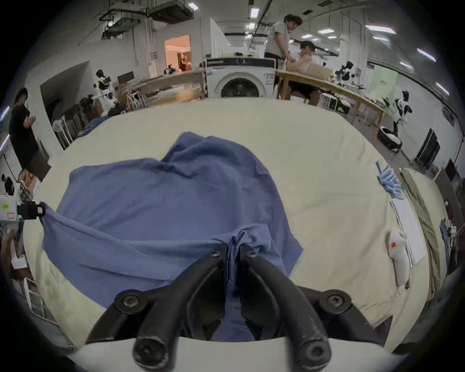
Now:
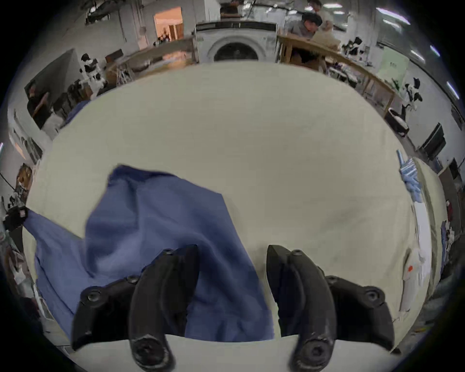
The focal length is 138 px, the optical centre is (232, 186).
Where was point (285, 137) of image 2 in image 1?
[281, 154]
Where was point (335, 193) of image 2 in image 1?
[315, 185]
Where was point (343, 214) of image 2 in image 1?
[321, 197]
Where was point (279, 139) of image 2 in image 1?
[277, 155]
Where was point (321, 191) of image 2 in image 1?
[304, 184]
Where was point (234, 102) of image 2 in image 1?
[245, 132]
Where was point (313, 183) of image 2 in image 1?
[299, 179]
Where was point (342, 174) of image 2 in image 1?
[320, 175]
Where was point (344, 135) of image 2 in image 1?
[325, 151]
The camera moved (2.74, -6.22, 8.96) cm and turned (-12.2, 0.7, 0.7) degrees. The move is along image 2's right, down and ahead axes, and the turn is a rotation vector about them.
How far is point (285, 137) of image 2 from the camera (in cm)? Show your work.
Match in image 1: (281, 154)
Lens distortion: too large to triangulate
Depth ≈ 18.6 cm
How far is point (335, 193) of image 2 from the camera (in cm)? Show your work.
Match in image 1: (315, 185)
Lens distortion: too large to triangulate
Depth ≈ 14.1 cm
